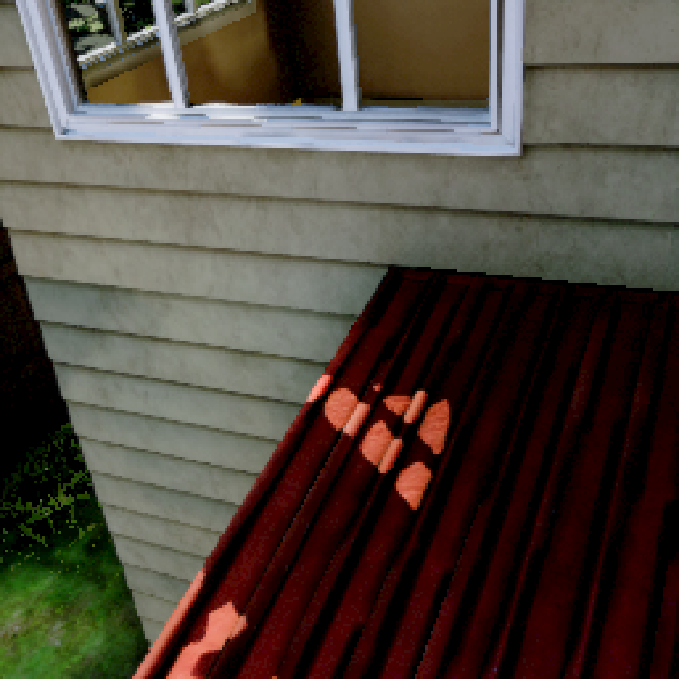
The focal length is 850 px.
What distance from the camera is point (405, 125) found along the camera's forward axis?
3011 millimetres

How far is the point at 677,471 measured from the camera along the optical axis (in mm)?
2341

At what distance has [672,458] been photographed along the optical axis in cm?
238

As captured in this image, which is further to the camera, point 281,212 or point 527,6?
point 281,212

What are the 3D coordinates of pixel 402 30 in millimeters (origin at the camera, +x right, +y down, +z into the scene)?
(429, -2091, 5976)

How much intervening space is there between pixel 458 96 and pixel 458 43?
0.35 meters

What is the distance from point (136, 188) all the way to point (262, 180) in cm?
65

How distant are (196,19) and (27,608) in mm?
4755

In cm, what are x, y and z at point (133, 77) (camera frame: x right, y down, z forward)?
(-113, -141, 473)

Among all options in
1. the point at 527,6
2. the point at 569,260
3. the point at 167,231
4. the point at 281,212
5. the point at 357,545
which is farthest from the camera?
the point at 167,231

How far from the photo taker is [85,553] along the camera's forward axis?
7314 mm

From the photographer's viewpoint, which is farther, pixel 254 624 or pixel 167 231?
pixel 167 231

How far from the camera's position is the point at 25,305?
8396 millimetres

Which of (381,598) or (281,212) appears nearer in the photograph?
(381,598)

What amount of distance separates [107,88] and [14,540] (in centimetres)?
470

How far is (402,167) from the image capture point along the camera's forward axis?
3119 millimetres

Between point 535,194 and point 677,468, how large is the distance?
1.09 metres

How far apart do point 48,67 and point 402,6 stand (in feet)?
10.1

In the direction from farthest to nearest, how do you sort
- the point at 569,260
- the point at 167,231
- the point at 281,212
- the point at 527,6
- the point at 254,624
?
the point at 167,231 > the point at 281,212 > the point at 569,260 > the point at 527,6 > the point at 254,624

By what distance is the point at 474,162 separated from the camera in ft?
9.85

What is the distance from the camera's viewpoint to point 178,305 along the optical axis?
3.92m

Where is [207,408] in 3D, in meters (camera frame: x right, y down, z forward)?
(-0.66, 0.36, 4.19)

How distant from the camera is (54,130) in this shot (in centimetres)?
367
